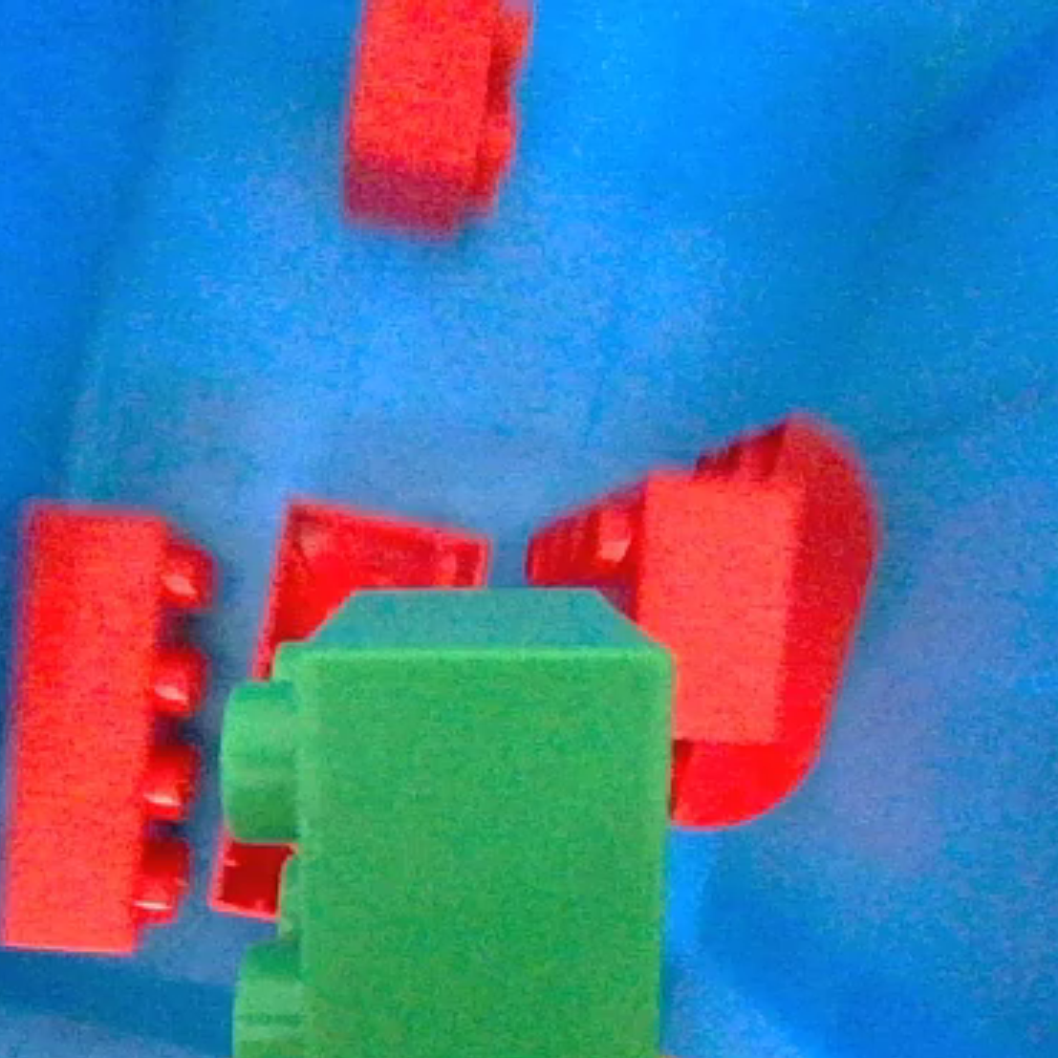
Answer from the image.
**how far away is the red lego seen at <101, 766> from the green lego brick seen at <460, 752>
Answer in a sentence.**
The direct distance between the green lego brick seen at <460, 752> and the red lego seen at <101, 766> works out to 0.113 m.

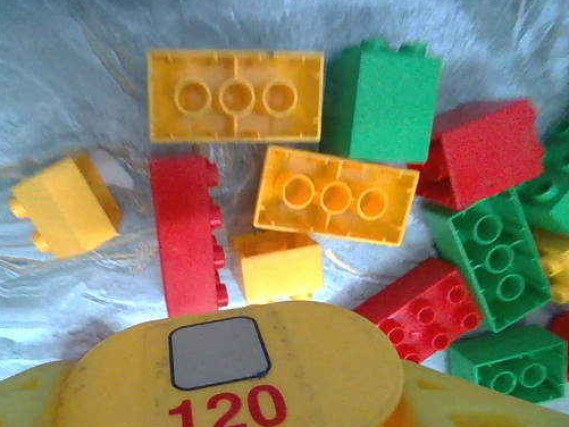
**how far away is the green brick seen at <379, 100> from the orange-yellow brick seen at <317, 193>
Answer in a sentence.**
The direct distance between the orange-yellow brick seen at <317, 193> and the green brick seen at <379, 100> works out to 0.041 m.

